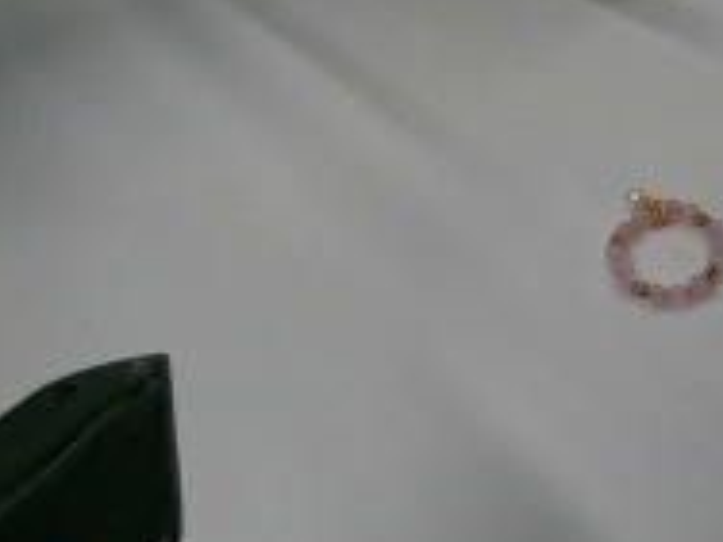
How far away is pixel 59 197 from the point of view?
0.296 m

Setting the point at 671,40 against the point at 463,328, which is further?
the point at 671,40

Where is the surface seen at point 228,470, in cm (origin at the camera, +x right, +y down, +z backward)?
(-2.9, 4.6, -19.4)

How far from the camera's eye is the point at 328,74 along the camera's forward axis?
27.4cm

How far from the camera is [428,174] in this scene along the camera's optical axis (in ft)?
0.742

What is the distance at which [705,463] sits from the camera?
145 millimetres

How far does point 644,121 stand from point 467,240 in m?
0.054

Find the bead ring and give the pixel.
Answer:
[671,259]

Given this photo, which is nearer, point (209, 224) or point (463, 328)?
point (463, 328)

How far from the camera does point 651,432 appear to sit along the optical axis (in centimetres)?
15.4

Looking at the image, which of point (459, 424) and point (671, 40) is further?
point (671, 40)

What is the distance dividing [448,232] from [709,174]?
65mm

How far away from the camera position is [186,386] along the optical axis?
0.712 ft

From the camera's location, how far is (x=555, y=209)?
0.653 ft

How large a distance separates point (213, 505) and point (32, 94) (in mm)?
221

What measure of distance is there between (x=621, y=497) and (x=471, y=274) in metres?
0.068

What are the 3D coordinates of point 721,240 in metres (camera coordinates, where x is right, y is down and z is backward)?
(0.078, -0.007, -0.173)

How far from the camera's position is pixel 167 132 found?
293mm
